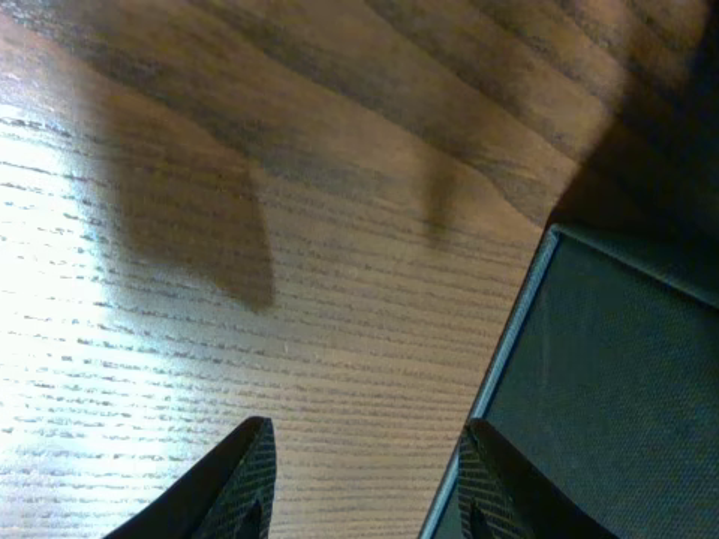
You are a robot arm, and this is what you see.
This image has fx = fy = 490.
Guess how far point [113, 204] is from the lens. Report lengths in centimetres.
Close to 9.2cm.
What's the 3D distance point [617, 294] to point [108, 354]? Report lengths in centimetres.
About 11.7cm, straight-line.
How far does point [108, 354] lie from the point of view of this shot? Report lengths in centimetres.
About 10.5cm.
Depth comparison between point [516, 351] and point [72, 360]: which is farther?
It's point [516, 351].
Please report the distance between the lens and point [339, 285]. Report lengths in centimetres.
11.8cm, roughly.
Please report the distance between the lens and point [617, 294]. Report lengths in centimetres.
11.6cm.
i need the depth for point [610, 291]
Report lengths in centimetres.
Somewhere near 11.7cm.
